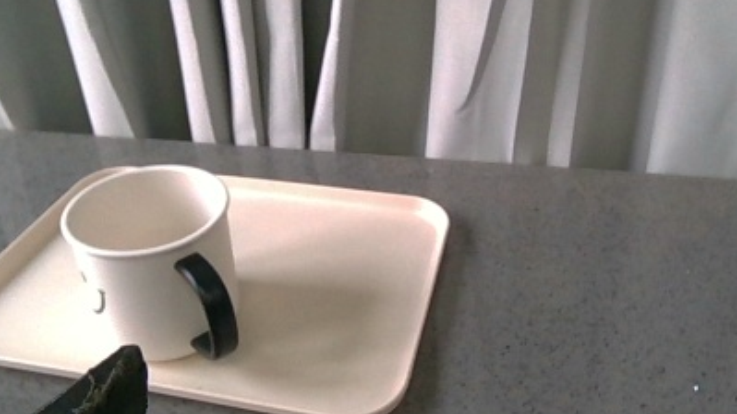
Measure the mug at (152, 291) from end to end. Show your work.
True span ≈ 11.7 cm
Edge pixels: (140, 169), (160, 360)
Apparent span = √((160 − 140)² + (360 − 169)²) = 192 px
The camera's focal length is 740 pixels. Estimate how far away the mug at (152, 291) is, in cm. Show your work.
Distance from the camera = focal length × true span / apparent span = 740 × 11.7 / 192 = 45.1 cm
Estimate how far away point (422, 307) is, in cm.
47.3
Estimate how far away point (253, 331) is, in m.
0.46
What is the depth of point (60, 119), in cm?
73.0
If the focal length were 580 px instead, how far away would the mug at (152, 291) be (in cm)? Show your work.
Distance from the camera = focal length × true span / apparent span = 580 × 11.7 / 192 = 35.3 cm
